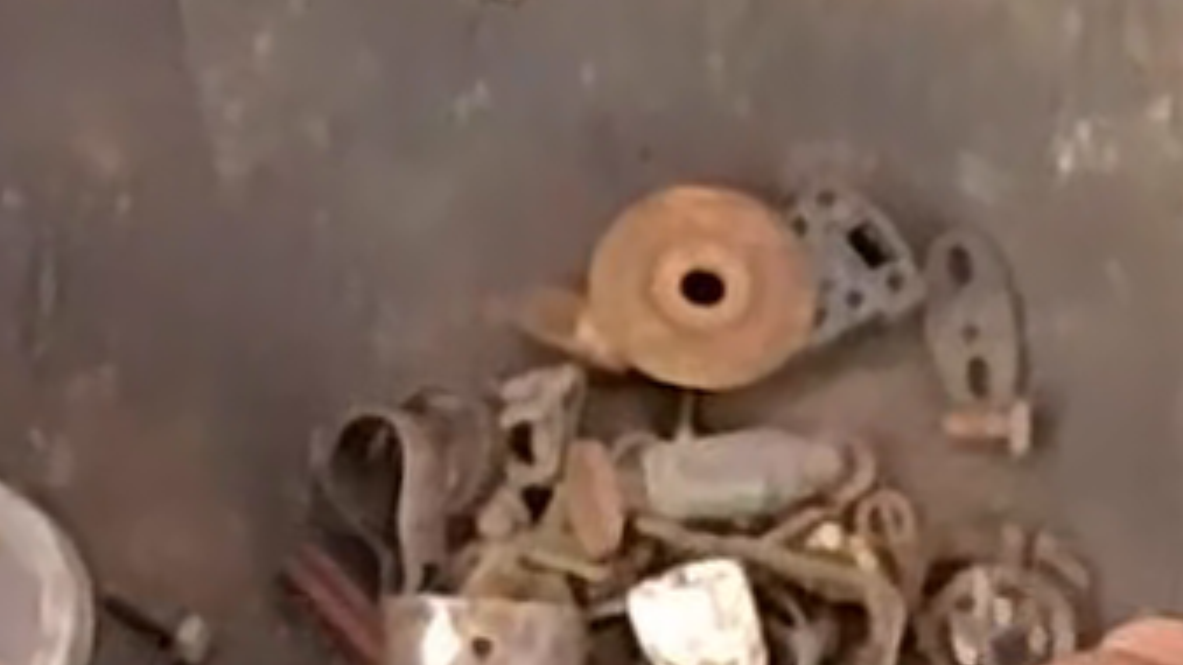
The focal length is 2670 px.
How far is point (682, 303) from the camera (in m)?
0.88
